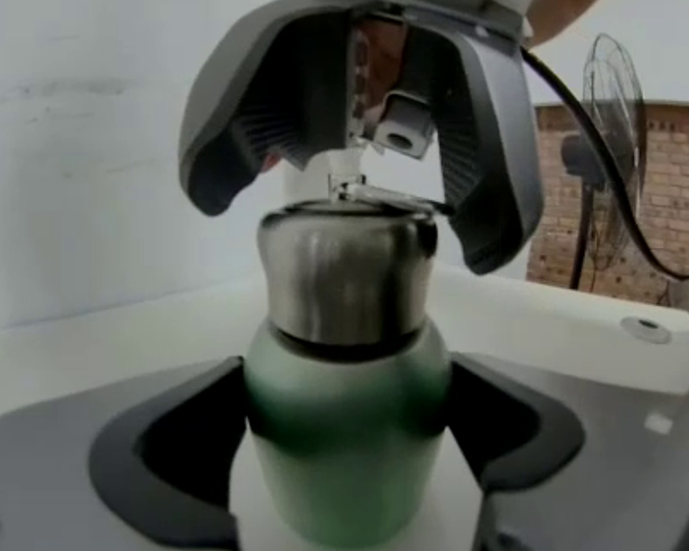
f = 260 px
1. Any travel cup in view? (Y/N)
Y
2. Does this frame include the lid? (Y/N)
Y
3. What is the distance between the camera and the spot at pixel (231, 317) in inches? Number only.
12.1
